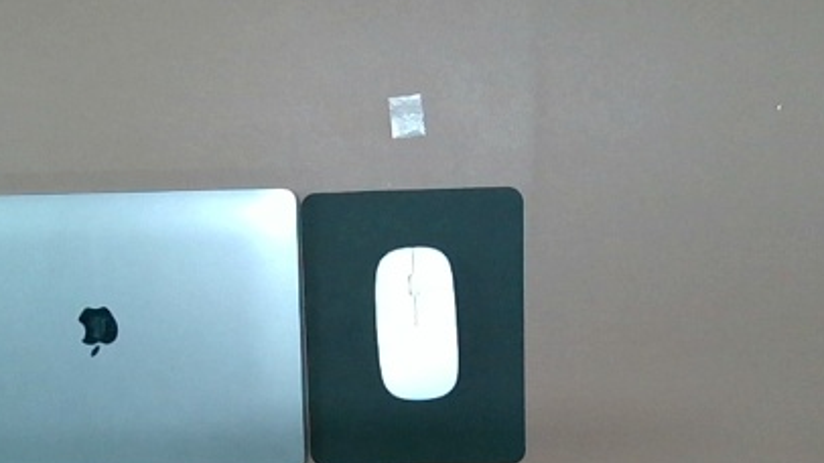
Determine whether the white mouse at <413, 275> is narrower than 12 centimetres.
Yes
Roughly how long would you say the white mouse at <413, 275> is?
11.2 centimetres
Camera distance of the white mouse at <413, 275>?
58.1 centimetres
